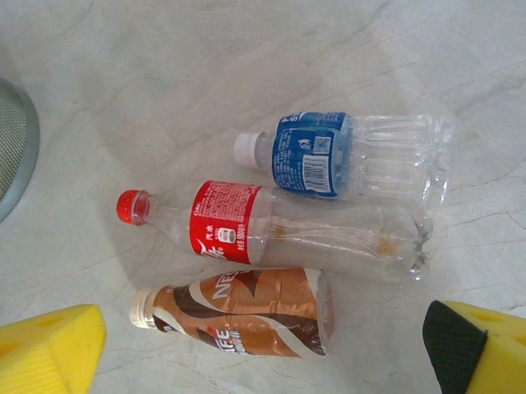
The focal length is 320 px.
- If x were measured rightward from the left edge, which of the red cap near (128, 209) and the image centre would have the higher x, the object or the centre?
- the centre
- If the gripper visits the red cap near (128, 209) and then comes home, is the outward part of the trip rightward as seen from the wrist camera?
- no
